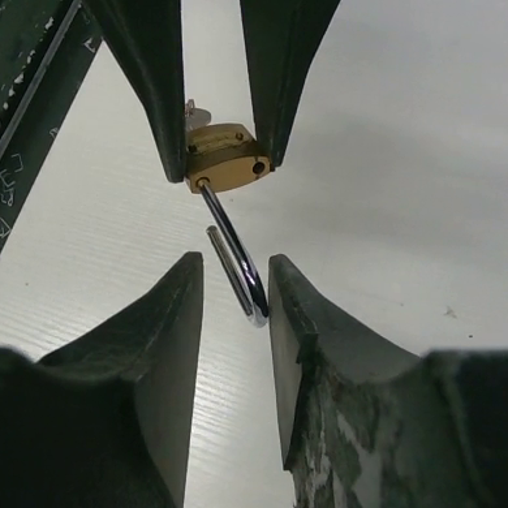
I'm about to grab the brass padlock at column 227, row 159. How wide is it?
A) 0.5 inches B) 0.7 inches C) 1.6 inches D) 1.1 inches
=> D) 1.1 inches
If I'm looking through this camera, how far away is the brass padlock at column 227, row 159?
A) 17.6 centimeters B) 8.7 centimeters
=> A) 17.6 centimeters
